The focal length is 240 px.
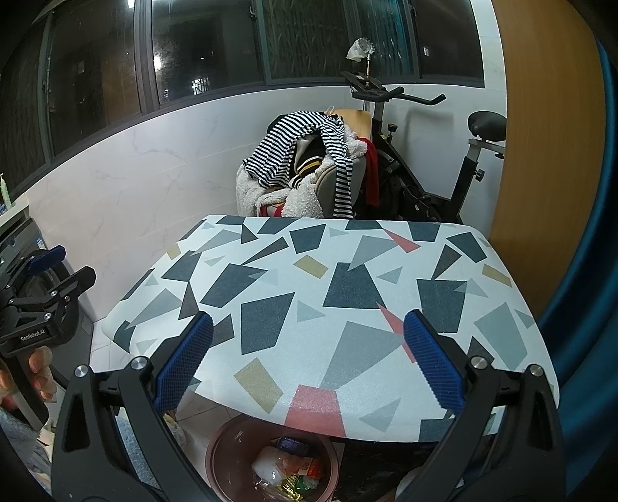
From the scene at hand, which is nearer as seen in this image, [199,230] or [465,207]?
[199,230]

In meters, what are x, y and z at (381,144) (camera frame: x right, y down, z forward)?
(0.391, -0.555, 1.160)

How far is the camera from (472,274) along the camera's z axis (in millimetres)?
441

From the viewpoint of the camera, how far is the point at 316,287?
19.20 inches

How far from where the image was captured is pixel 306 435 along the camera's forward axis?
47.1cm

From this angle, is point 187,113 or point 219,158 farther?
point 219,158

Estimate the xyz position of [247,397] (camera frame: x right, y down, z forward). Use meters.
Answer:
(-0.093, 0.223, 0.294)

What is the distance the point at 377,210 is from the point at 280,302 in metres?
0.898

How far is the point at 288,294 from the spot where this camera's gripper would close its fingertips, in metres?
0.356

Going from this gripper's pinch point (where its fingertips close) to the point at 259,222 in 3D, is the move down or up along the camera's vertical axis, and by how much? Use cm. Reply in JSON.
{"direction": "up", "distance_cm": 11.8}

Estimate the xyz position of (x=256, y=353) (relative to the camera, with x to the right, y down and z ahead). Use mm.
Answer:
(-88, 178, 361)

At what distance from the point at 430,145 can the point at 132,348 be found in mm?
1580

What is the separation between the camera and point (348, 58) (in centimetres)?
134.8

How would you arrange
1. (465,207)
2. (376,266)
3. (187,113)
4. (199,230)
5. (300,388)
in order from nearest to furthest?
(300,388) < (376,266) < (199,230) < (187,113) < (465,207)

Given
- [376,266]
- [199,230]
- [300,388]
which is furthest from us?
[199,230]

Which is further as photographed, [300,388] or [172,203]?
[172,203]

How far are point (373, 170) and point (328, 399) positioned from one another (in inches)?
38.25

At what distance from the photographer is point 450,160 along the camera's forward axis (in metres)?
1.092

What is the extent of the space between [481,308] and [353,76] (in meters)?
1.272

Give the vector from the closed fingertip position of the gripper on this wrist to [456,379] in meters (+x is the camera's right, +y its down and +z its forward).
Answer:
(0.048, 0.008, -0.070)

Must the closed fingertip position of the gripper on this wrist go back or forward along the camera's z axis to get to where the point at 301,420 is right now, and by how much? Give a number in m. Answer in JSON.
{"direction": "forward", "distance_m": 0.132}

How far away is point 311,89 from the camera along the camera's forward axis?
1249 mm

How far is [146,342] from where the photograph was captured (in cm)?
38.1

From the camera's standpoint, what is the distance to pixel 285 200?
100.9 centimetres

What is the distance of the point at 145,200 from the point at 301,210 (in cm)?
87.1

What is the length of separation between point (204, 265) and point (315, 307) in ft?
1.117

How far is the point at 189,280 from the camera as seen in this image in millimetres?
547
